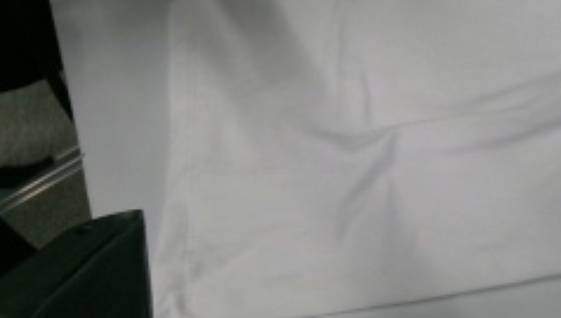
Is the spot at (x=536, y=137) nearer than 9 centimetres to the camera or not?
Nope.
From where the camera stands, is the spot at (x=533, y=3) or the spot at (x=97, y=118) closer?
The spot at (x=533, y=3).
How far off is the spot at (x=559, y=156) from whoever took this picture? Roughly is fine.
18 centimetres.
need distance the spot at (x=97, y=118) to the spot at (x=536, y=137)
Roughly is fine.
22 centimetres.
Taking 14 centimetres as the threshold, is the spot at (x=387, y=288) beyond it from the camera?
Yep.
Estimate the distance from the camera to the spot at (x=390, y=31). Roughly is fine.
24 centimetres.
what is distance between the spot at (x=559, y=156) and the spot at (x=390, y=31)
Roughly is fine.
10 centimetres.
